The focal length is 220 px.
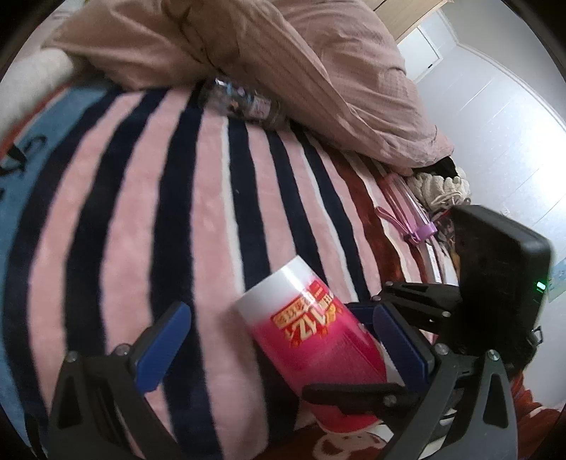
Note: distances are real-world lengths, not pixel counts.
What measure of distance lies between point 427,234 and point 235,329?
1.355 feet

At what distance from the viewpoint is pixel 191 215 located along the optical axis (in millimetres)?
172

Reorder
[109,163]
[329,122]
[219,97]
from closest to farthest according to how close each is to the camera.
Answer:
[109,163]
[219,97]
[329,122]

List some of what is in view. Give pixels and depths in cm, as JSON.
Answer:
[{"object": "brown quilt", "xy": [268, 60], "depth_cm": 23.9}, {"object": "pink-purple bottle", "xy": [406, 212], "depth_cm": 46.6}, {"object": "plastic bottle", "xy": [244, 99], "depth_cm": 27.9}]

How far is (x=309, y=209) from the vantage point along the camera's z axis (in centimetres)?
27.3

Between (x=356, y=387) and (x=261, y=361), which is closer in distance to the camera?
(x=356, y=387)

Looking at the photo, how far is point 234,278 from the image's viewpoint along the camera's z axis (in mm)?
166

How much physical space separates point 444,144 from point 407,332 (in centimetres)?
91.8

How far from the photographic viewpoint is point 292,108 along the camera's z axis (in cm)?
33.0

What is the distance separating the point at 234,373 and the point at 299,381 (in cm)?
4.8

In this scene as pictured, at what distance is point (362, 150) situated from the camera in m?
0.40

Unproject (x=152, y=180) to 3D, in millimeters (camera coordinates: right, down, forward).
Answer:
(-115, -51, 164)

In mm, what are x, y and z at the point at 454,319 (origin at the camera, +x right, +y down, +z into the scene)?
(131, 62, 117)

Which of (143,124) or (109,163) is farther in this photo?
(143,124)

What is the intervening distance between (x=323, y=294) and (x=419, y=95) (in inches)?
24.42

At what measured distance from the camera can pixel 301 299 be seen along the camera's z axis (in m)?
0.12

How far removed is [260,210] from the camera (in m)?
0.22

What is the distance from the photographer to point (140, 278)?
12.3cm
